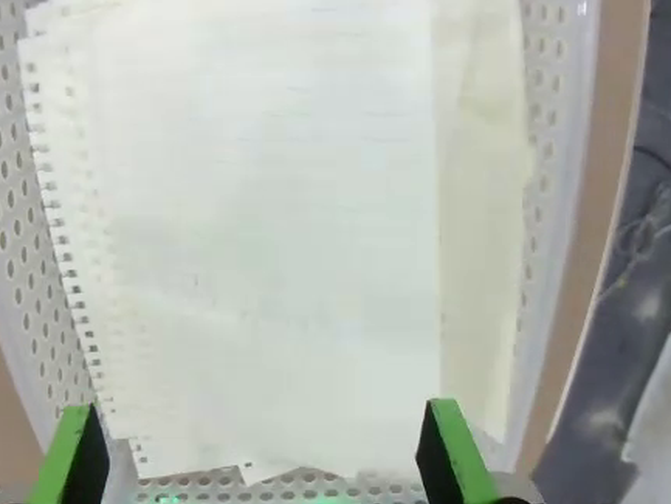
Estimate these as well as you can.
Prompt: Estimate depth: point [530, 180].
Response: Along the camera's viewing axis, point [530, 180] is 0.202 m out.

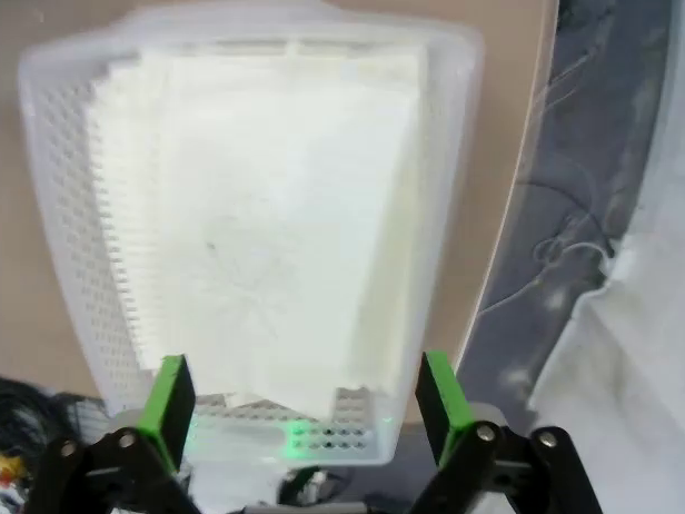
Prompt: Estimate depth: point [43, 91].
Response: Along the camera's viewing axis, point [43, 91] is 0.153 m out.

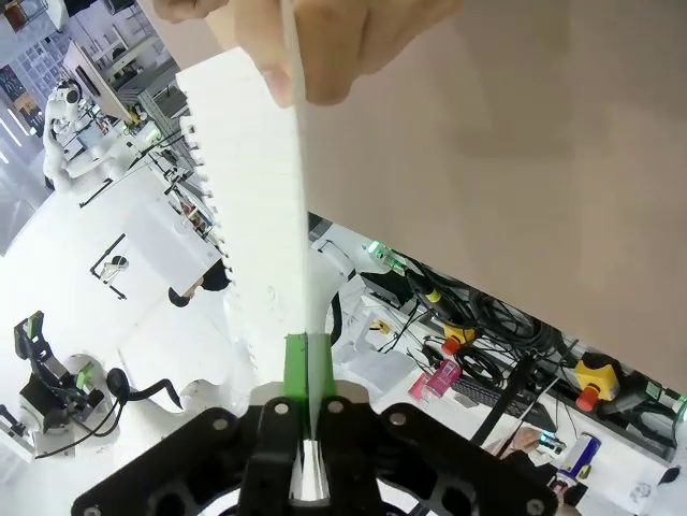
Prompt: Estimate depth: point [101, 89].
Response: Along the camera's viewing axis, point [101, 89] is 1.683 m out.

